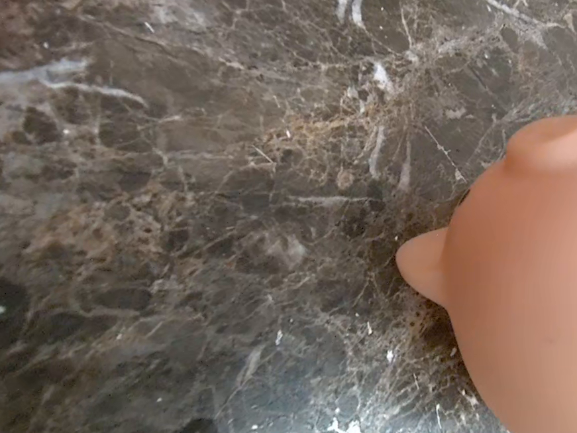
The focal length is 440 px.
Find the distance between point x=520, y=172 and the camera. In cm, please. 13.3 centimetres
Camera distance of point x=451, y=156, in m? 0.209 metres
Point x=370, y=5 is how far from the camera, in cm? 20.5 centimetres
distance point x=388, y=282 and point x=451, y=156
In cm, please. 7.2 centimetres
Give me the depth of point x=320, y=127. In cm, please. 18.2 centimetres
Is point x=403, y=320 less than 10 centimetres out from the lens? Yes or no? no
